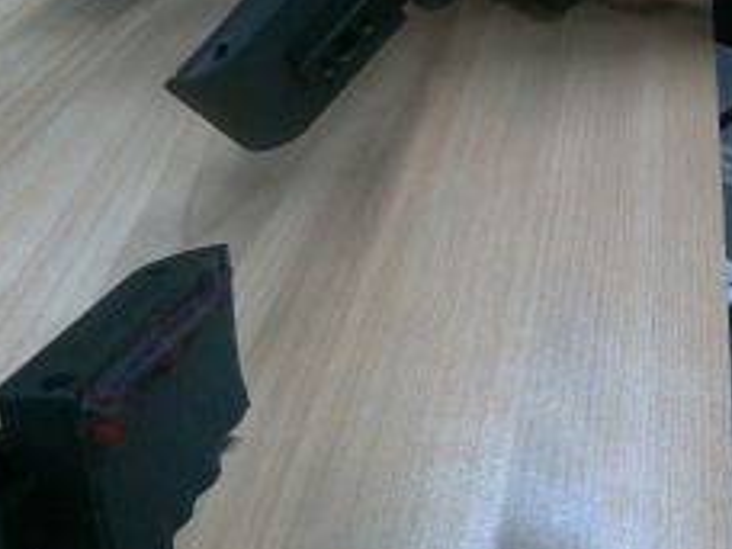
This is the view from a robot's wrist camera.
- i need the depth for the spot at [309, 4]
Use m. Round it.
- 0.12 m
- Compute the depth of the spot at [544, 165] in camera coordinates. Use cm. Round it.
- 19 cm
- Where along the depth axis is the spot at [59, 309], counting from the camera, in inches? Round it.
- 6 in
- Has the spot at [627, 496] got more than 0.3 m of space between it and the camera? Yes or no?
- no
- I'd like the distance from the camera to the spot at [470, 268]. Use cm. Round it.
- 17 cm
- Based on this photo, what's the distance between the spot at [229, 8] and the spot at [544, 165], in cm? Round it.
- 11 cm
